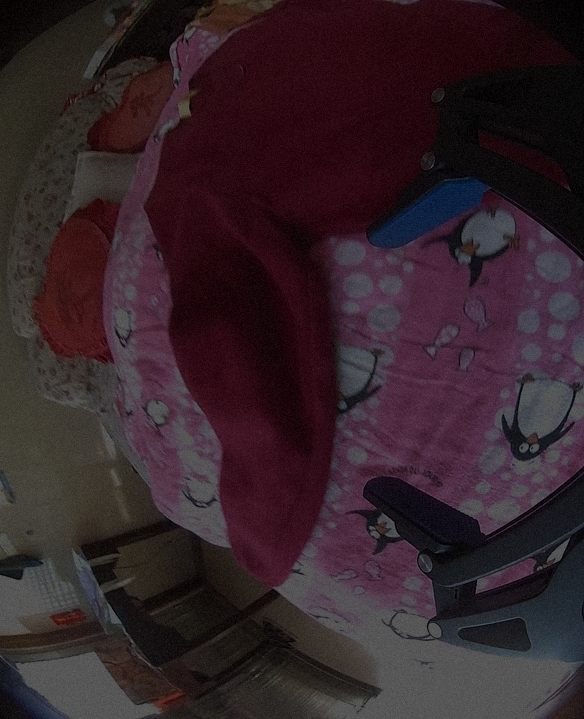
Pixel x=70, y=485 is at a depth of 912 mm.
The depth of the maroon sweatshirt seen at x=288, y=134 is 167 mm.
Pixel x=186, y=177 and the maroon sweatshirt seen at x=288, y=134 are 100 mm apart.
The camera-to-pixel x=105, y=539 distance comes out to 1045 mm.
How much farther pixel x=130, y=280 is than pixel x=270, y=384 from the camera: 87 mm.
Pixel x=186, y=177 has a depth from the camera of 197 mm.
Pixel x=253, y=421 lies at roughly 187 mm from the camera.
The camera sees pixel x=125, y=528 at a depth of 1168 mm.
